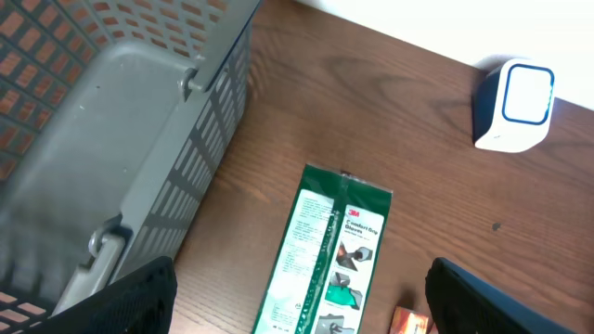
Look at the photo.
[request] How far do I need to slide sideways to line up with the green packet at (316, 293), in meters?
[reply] right 0.024 meters
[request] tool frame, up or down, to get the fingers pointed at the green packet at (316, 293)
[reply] down
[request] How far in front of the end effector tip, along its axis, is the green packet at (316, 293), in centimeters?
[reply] 21.7 centimeters
